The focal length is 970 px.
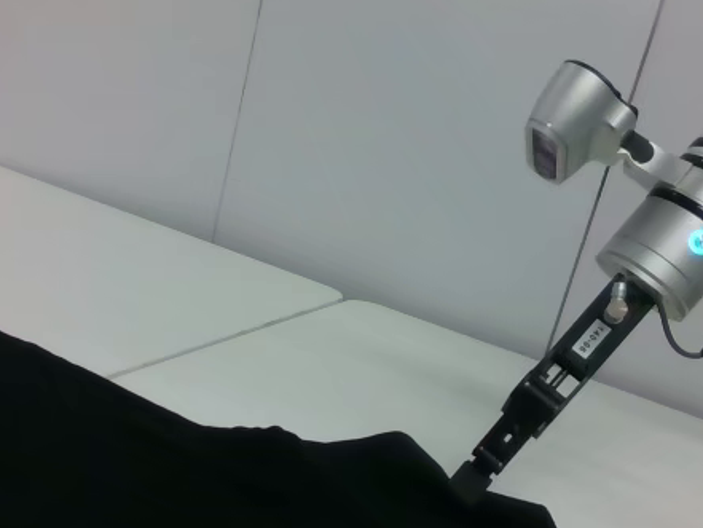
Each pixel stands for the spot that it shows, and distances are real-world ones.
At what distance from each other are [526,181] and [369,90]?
0.18 meters

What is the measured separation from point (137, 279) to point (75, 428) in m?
0.31

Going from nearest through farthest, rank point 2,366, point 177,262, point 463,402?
point 2,366, point 463,402, point 177,262

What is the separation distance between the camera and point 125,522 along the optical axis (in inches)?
17.72

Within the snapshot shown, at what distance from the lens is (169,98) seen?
103.9 centimetres

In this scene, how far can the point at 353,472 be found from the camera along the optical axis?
0.56m

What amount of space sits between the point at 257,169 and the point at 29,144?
0.29m

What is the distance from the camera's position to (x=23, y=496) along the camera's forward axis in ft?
1.48

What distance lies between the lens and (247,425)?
0.60 m

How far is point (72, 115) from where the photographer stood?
108.1 cm

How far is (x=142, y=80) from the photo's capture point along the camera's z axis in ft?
3.44

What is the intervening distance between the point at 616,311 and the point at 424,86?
485 millimetres

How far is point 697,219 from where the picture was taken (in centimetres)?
50.7

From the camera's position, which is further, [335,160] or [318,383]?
[335,160]

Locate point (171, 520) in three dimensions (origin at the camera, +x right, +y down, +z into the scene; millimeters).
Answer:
(-87, 125, 461)

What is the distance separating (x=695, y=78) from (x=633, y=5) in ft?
0.27

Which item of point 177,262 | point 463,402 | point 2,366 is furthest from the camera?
point 177,262

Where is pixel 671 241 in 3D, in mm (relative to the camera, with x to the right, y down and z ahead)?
(160, -11, 506)

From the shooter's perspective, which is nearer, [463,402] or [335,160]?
[463,402]

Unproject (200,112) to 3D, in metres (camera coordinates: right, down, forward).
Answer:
(-0.160, -0.161, 1.030)

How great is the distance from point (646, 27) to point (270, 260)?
416 mm

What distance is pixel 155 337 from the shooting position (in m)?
0.71
